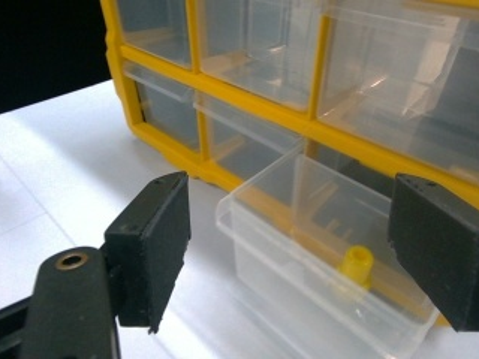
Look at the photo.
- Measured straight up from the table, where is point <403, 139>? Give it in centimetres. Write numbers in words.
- Thirteen centimetres
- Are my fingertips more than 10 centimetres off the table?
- Yes
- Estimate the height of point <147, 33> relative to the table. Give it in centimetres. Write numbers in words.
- Fourteen centimetres
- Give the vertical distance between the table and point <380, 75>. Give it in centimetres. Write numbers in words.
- Sixteen centimetres
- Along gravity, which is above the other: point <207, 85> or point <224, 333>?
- Point <207, 85>
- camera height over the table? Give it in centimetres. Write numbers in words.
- Twenty-three centimetres
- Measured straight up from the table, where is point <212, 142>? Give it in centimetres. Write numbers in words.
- Five centimetres
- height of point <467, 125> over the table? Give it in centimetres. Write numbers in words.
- Fifteen centimetres
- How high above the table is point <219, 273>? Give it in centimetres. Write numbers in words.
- Zero centimetres
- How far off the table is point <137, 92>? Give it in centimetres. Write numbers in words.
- Six centimetres
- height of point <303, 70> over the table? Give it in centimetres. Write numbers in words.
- Fifteen centimetres
